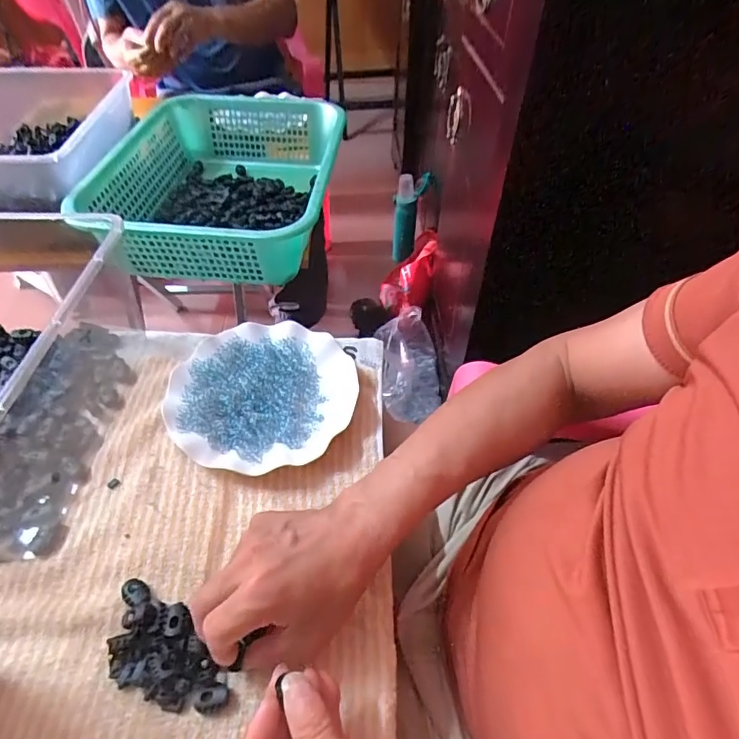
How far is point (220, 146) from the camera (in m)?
0.63
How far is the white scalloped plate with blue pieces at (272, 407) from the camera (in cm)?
47.2
